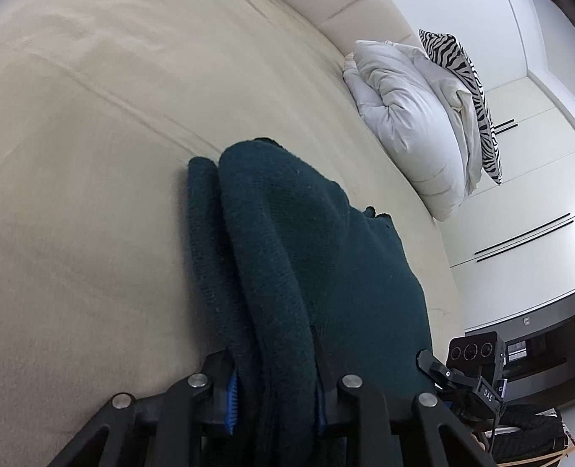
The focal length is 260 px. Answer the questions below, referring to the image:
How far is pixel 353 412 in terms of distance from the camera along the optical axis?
0.206 ft

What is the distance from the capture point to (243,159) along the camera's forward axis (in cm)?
11.0

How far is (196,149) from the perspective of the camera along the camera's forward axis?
13.3 cm

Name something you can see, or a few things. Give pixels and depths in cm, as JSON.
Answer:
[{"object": "knit garment", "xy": [312, 269], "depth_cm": 12.6}, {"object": "teal sweater", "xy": [312, 248], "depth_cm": 12.7}, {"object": "bed", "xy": [60, 185], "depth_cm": 6.9}]

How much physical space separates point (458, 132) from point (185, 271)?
88.6cm

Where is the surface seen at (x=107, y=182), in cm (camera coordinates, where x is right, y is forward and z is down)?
(-7.3, 8.6, -2.3)

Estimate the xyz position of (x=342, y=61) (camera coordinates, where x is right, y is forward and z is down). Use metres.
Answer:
(0.317, 1.190, -0.974)

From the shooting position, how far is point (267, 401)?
0.073 meters

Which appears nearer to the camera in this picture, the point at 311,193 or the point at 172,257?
the point at 172,257

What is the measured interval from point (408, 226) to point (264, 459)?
1.770 ft

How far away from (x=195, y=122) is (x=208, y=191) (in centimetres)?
6.2

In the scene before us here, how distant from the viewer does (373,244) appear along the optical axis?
196mm

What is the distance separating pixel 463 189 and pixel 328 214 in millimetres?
984

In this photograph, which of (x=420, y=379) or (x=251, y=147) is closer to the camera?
(x=251, y=147)

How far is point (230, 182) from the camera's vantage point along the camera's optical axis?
102mm

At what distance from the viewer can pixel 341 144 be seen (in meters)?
0.357

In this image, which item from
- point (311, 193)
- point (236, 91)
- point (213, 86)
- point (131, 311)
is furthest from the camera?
point (236, 91)

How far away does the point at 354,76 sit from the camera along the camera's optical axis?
856mm
